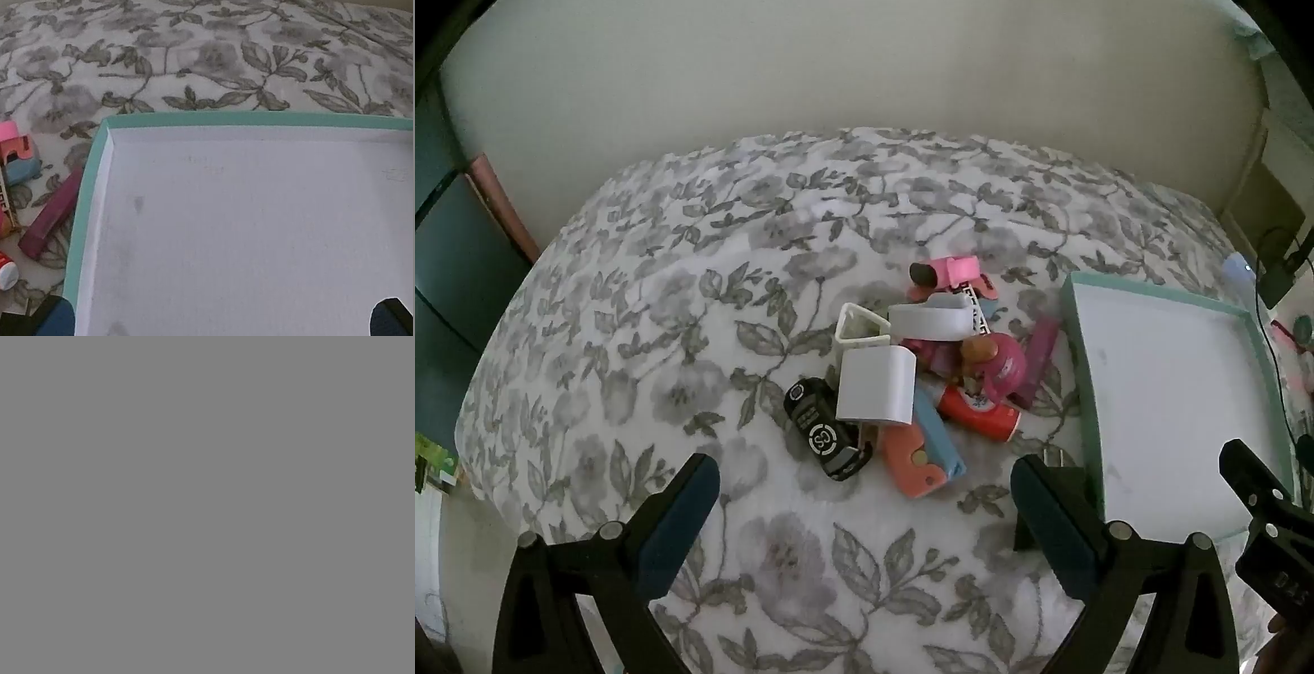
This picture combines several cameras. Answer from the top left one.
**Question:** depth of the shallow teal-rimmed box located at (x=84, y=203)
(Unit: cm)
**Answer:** about 23.5 cm

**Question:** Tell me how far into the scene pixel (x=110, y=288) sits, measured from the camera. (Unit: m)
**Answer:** about 0.223 m

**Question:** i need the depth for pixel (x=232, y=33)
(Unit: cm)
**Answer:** about 41.6 cm

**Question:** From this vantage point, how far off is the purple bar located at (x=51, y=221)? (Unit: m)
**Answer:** about 0.249 m

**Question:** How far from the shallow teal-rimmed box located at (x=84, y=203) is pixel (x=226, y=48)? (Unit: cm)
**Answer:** about 24.2 cm

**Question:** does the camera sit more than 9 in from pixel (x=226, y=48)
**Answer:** yes

